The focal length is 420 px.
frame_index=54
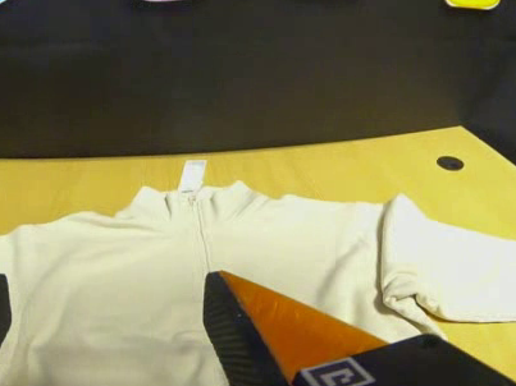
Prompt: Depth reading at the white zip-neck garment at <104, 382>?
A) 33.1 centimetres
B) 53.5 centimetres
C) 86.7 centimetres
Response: A

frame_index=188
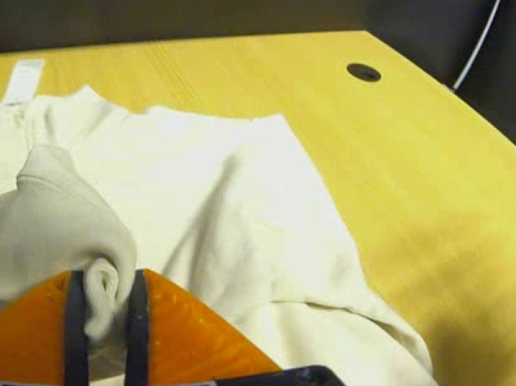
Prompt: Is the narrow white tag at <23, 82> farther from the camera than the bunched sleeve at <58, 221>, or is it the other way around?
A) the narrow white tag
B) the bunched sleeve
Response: A

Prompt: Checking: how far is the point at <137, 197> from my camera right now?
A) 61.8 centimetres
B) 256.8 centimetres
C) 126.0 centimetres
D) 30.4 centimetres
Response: D

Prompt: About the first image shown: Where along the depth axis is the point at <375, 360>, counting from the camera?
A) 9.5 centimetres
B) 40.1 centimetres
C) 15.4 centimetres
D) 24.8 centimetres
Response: A

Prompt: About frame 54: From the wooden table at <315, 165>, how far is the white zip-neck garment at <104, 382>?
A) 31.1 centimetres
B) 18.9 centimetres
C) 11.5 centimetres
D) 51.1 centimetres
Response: D

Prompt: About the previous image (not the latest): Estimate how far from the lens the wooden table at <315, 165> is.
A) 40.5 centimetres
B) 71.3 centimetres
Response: B

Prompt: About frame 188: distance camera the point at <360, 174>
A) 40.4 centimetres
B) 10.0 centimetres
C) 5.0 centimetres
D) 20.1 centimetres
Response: A

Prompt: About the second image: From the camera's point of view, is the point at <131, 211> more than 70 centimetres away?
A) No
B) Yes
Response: A

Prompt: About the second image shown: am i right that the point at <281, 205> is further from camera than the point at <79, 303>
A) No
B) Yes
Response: B

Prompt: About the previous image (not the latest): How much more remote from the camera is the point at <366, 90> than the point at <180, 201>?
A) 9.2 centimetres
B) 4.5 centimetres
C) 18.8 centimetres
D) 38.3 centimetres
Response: A

